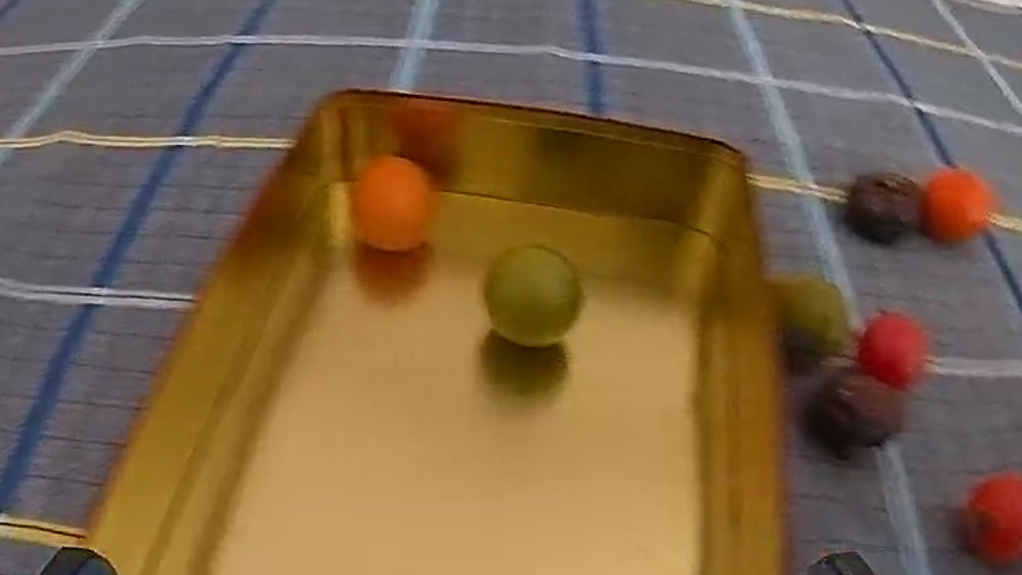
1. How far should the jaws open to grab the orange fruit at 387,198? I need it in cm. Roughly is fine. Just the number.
3
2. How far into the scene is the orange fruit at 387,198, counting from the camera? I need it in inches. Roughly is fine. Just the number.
13
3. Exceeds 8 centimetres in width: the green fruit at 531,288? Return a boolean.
False
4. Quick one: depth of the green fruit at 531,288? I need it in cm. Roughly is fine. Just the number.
28
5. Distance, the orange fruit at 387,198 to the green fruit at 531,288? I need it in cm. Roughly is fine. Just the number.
7
